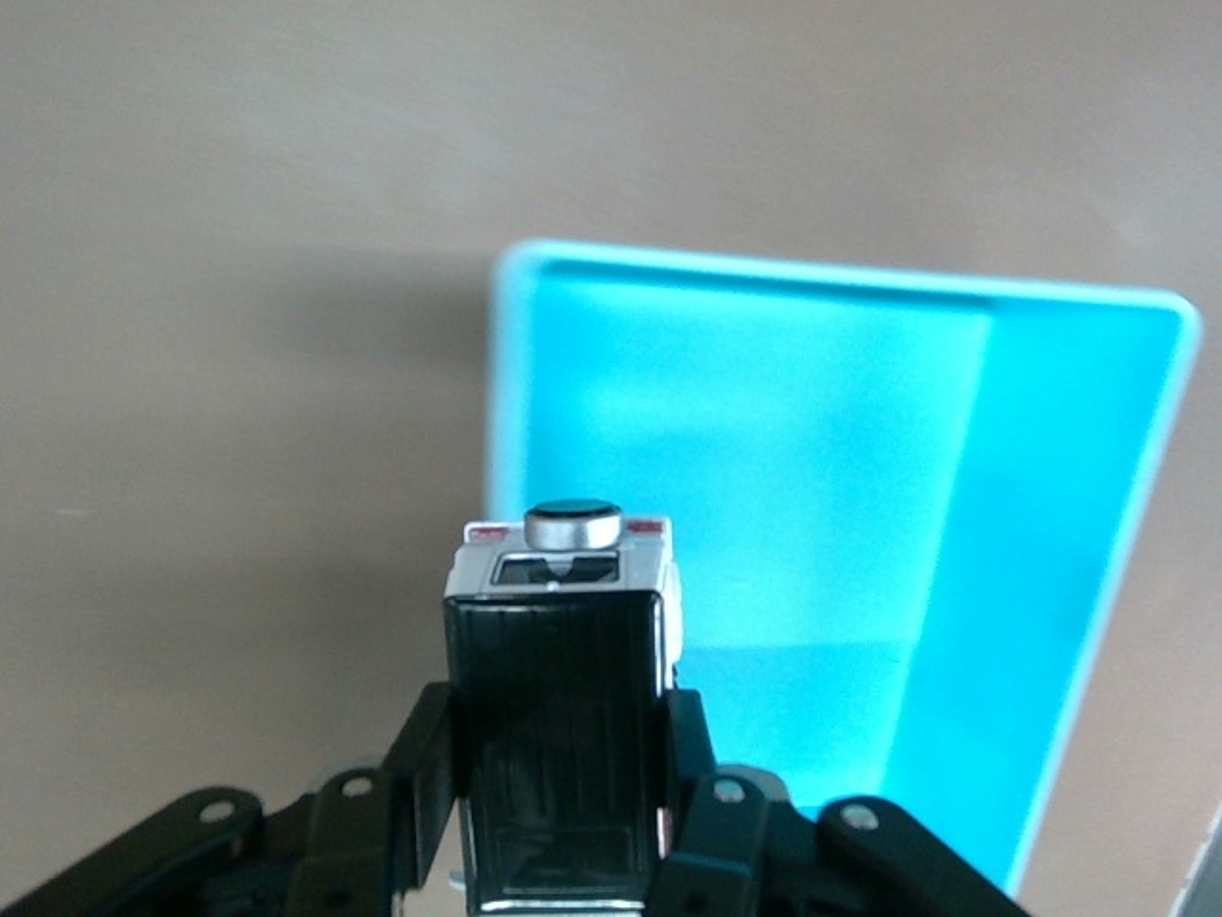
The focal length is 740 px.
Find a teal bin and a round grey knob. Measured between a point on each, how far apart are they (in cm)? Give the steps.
Teal bin: pixel (902, 467), depth: about 37.5 cm
Round grey knob: pixel (562, 524), depth: about 16.3 cm
Gap in the image plane: about 15.8 cm
Depth gap = 37.5 - 16.3 = 21.2 cm
Straight-line distance = sqrt(gap in the image plane^2 + depth gap^2) = sqrt(15.8^2 + 21.2^2) = 26.4 cm
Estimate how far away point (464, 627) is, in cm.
14.7
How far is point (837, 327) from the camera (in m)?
0.346
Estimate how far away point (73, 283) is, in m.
0.296
